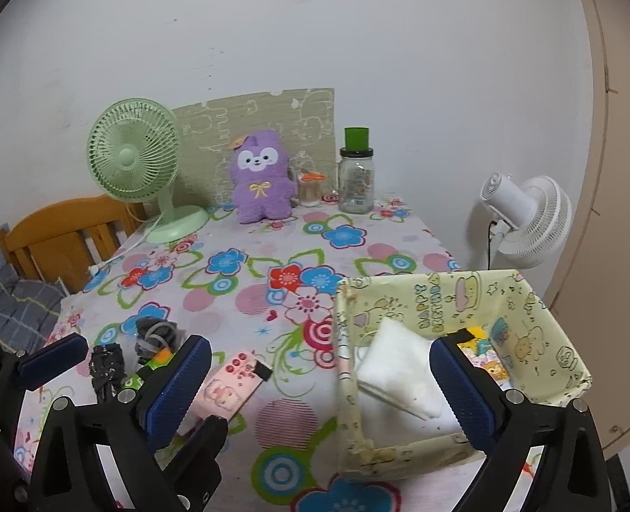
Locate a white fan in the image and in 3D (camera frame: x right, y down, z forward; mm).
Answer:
[528,221], at (579, -99, 560)

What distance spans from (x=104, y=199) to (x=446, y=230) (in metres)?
1.06

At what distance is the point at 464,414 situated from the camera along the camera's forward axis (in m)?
0.07

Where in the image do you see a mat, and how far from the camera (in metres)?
[279,111], 0.591 metres

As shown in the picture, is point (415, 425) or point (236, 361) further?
point (236, 361)

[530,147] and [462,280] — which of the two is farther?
[530,147]

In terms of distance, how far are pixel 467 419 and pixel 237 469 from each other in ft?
0.68

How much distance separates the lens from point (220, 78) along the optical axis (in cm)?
52.8

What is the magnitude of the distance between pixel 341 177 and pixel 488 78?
0.57 metres

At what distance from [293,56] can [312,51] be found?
48mm

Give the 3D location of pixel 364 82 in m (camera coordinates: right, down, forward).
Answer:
(0.120, -0.431, 0.563)

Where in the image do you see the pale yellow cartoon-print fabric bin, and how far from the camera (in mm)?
[541,321], 176 mm

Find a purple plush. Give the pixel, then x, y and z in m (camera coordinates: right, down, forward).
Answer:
(260,182), at (-0.118, -0.158, 0.557)

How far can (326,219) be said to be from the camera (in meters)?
0.57

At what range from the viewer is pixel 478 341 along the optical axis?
232 mm

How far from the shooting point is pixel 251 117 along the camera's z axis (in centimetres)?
59.3

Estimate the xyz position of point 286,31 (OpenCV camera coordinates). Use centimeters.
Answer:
(-7.2, -54.0, 47.9)

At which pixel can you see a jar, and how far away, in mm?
(355,182), 554 mm

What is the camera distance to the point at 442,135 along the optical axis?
2.094 feet

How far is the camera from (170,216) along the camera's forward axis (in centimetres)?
57.4

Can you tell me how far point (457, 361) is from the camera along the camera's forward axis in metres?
0.08

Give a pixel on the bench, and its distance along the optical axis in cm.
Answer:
[256,243], 50.3 cm

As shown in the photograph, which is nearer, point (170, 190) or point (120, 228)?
point (170, 190)
